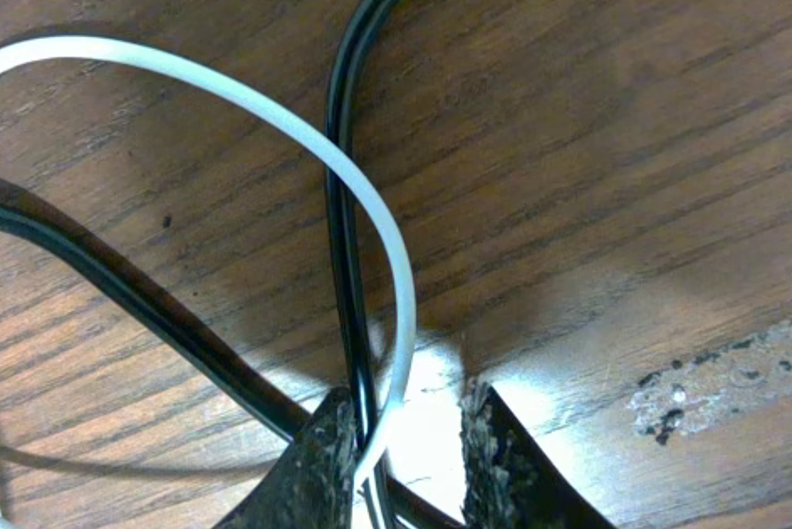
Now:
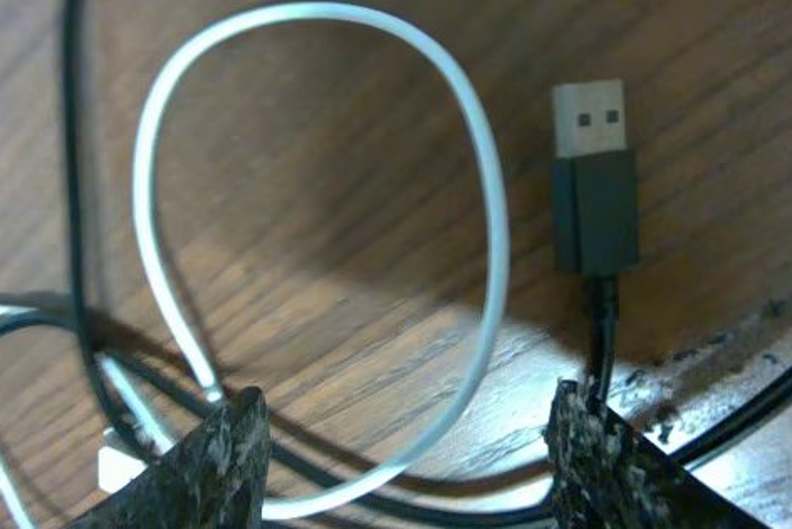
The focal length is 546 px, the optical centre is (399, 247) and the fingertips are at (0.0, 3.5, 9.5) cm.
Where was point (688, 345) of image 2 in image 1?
[713, 347]
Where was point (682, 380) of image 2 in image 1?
[697, 383]
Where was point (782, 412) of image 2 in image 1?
[780, 415]
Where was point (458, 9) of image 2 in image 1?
out of view
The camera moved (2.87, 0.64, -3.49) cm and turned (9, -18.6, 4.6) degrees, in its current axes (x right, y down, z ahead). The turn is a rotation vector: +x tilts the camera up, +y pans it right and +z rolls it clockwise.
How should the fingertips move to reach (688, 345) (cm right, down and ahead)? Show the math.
Same point in image 1: (713, 347)
Lens distortion: small
Without the rotation = (713, 347) rotated by (-9, 18.6, -4.6) degrees = (1058, 443)
Shift in x = 1058 - 688 = 370 px
Pixels from centre = 1058 - 399 = 659 px
Depth = (focal length * move right - pixels from centre * move ahead) / shift = (546 * 2.87 - 659 * (-3.49)) / 370 = (1567.02 - (-2299.91)) / 370 = 3866.93 / 370 = 10.5 cm
Right of the camera = (x - centre x) * depth / focal length = (688 - 399) * 10.5 / 546 = 5.6 cm
Down from the camera = (y - centre y) * depth / focal length = (345 - 247) * 10.5 / 546 = 1.9 cm
Offset = (right, down, depth) - fingertips = (5.6, 1.9, 10.5) - (0.0, 3.5, 9.5) = (5.6, -1.6, 1.0) cm
If I closed now, would that point be between the fingertips? no
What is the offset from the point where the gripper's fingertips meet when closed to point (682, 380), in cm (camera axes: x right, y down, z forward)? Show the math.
Same point in image 1: (697, 383)
Lens distortion: small
Without the rotation = (697, 383) rotated by (-9, 18.6, -4.6) degrees = (1041, 495)
Shift in x = 1041 - 682 = 359 px
Pixels from centre = 1041 - 399 = 642 px
Depth = (focal length * move right - pixels from centre * move ahead) / shift = (546 * 2.87 - 642 * (-3.49)) / 359 = (1567.02 - (-2240.58)) / 359 = 3807.6 / 359 = 10.6 cm
Right of the camera = (x - centre x) * depth / focal length = (682 - 399) * 10.6 / 546 = 5.5 cm
Down from the camera = (y - centre y) * depth / focal length = (380 - 247) * 10.6 / 546 = 2.6 cm
Offset = (right, down, depth) - fingertips = (5.5, 2.6, 10.6) - (0.0, 3.5, 9.5) = (5.5, -0.9, 1.1) cm
If I closed now, would that point be between the fingertips? no
